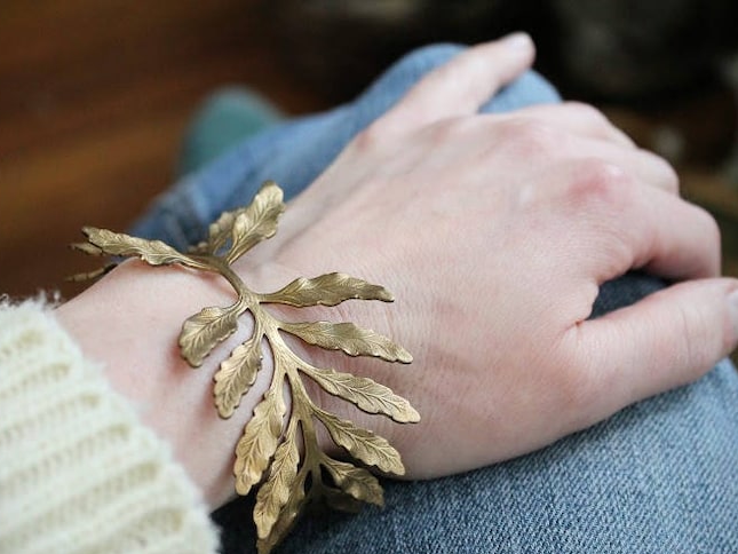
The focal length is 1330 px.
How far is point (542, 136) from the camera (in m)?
0.33
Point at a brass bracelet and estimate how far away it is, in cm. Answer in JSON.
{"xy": [288, 371], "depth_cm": 28.8}
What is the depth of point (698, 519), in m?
0.30
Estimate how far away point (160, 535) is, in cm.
26.2
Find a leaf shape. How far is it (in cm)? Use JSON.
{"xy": [348, 340], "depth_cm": 29.0}
